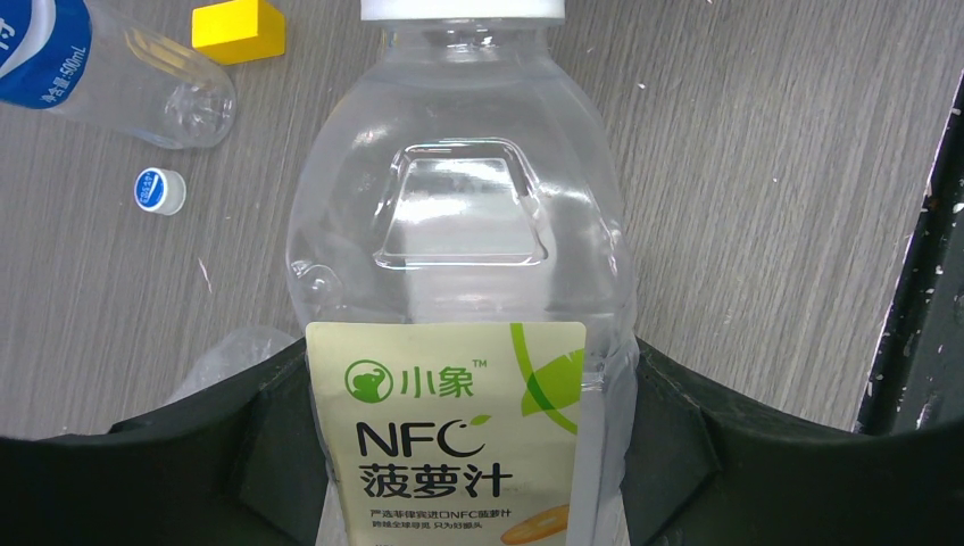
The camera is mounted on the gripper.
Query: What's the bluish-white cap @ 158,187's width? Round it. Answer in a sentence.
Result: The true width of the bluish-white cap @ 158,187 is 3 centimeters.
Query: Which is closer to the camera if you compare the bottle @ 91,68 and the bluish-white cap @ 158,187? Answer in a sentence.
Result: Out of the bottle @ 91,68 and the bluish-white cap @ 158,187, closest to the camera is the bottle.
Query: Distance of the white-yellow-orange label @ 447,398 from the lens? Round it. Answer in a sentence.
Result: The camera's distance to the white-yellow-orange label @ 447,398 comes out to 9 centimeters.
